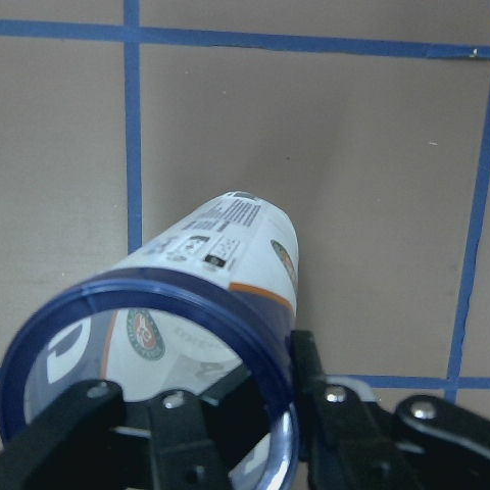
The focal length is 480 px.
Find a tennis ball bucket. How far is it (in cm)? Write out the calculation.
Location: (197, 305)
Endpoints: (12, 340), (288, 340)
Size in pixels = 288 - 12 = 276 px
True size ≈ 7.9 cm
Distance = focal length * true size / size in pixels = 480 * 7.9 / 276 = 13.7 cm
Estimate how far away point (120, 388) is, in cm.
11.1
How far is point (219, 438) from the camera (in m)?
0.09
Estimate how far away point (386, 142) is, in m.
0.33
